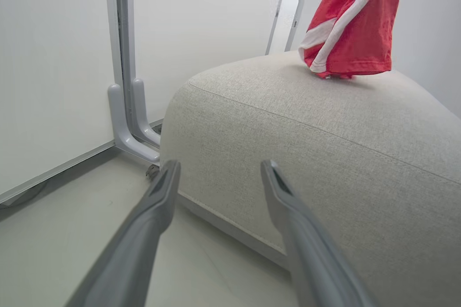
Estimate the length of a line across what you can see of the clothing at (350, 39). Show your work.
Real size ≈ 14.7 cm
Edges: (303, 39), (391, 39)
Size in pixels = 391 - 303 = 88 px
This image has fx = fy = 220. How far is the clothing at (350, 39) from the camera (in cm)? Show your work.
Distance from the camera = focal length * real size / size in pixels = 220 * 14.7 / 88 = 36.8 cm
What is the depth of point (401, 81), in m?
0.498
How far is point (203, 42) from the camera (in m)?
0.829
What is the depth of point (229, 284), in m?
0.428
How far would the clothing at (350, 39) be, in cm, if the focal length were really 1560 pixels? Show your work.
Distance from the camera = focal length * real size / size in pixels = 1560 * 14.7 / 88 = 260.6 cm
